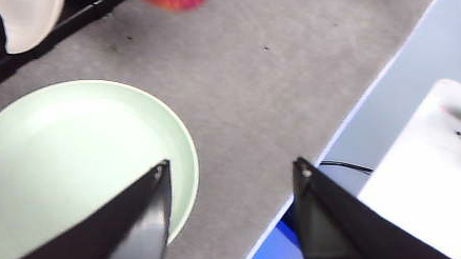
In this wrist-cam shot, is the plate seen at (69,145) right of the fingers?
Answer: no
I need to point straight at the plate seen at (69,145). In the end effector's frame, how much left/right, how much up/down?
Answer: 15.6 cm left, 14.9 cm down
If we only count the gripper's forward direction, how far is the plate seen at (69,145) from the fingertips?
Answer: 29.2 cm
